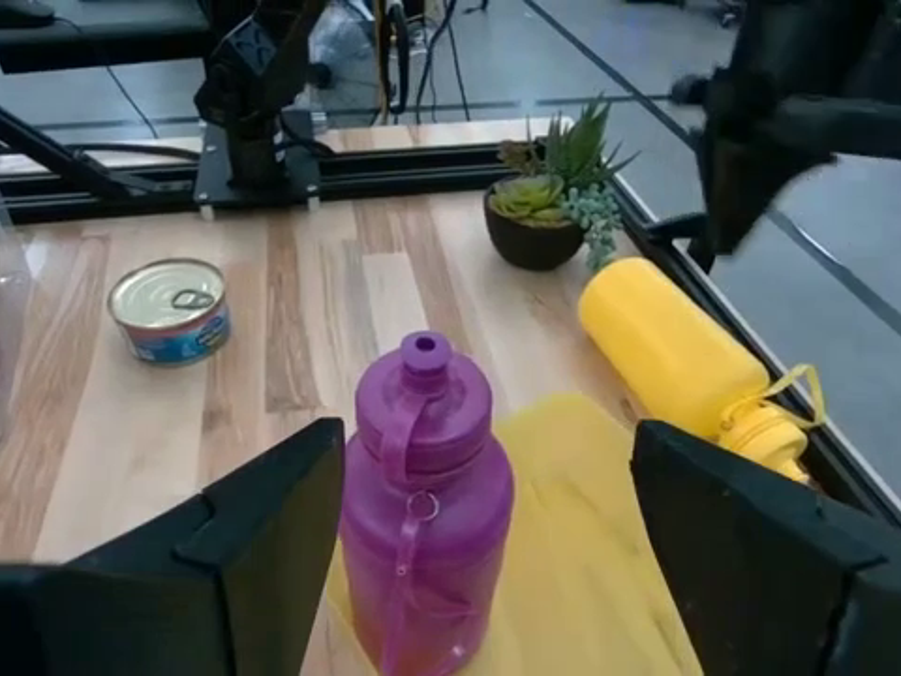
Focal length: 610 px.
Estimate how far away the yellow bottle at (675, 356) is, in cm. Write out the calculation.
True span: about 18.0 cm
Edge pixels: (581, 296), (806, 440)
Apparent span = sqrt((806 - 581)^2 + (440 - 296)^2) = 267 px
Distance from the camera = focal length * true span / apparent span = 610 * 18.0 / 267 = 41.1 cm
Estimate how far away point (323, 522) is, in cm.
9.3
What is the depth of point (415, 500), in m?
0.213
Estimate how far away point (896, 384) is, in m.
1.696
